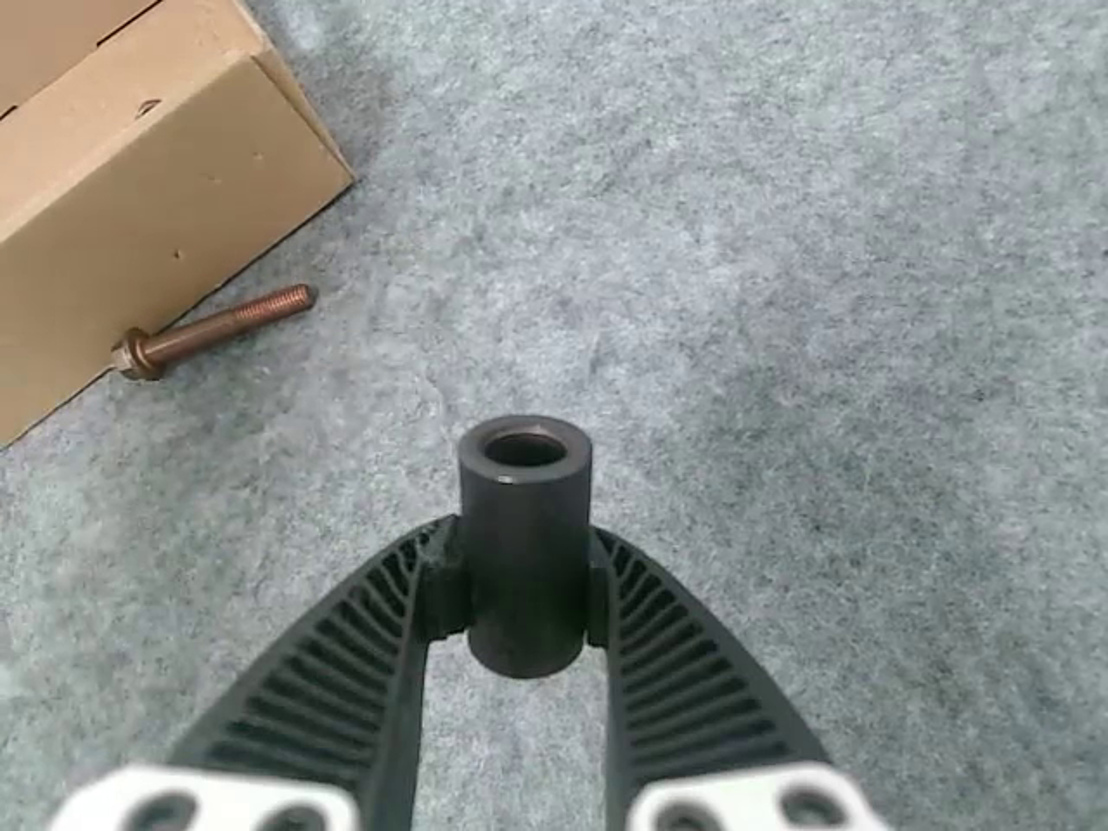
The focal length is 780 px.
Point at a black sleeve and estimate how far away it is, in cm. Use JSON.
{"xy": [523, 502], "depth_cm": 11.1}
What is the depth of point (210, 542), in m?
0.264
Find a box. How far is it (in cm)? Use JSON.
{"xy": [123, 173], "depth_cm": 25.0}
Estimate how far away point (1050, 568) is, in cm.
19.5
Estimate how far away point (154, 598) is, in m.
0.262
